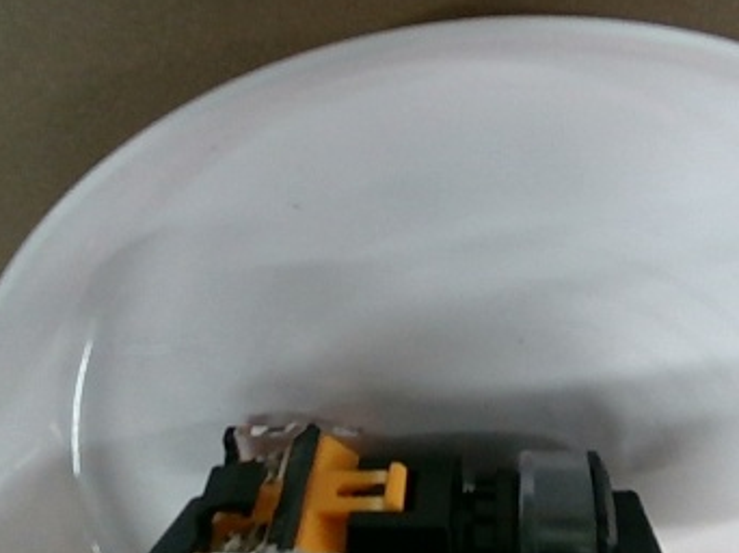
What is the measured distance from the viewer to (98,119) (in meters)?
0.129

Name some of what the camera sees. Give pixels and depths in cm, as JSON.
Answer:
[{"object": "white plate", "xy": [595, 240], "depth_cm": 12.7}, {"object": "orange switch", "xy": [353, 508], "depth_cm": 13.5}]

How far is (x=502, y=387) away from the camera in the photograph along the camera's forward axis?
14.5cm

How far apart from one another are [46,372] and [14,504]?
0.027m

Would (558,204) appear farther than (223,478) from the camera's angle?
No

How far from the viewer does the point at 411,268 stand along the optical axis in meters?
0.133

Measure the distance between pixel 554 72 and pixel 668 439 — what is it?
74 millimetres

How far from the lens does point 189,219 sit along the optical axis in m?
0.130

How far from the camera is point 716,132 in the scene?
0.371ft

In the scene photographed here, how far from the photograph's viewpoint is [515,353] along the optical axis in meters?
0.140

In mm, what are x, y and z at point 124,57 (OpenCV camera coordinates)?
(-35, -32, 123)

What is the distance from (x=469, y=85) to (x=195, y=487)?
9.2 centimetres

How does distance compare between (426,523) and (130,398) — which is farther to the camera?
(130,398)

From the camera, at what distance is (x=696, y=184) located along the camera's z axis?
11.9cm

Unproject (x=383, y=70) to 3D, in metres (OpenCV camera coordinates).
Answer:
(0.002, -0.028, 0.111)

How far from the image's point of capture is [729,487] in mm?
152

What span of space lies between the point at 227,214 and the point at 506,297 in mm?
45
